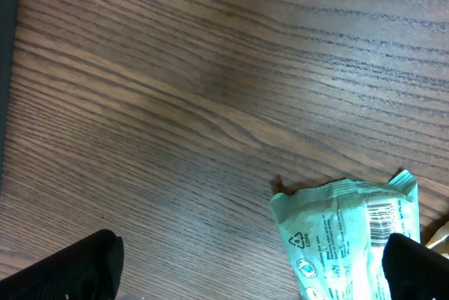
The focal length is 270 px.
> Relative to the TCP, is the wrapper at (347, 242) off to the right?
Yes
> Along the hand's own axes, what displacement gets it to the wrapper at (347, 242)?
5.5 centimetres right; 3.6 centimetres down; 3.8 centimetres forward
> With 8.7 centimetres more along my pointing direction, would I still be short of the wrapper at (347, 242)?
No
